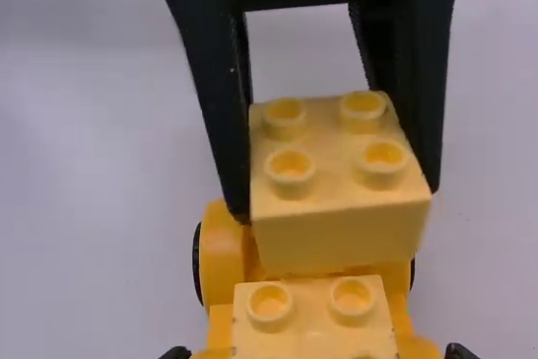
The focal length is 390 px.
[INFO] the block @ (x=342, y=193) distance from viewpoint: 7cm
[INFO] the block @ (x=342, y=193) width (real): 3cm
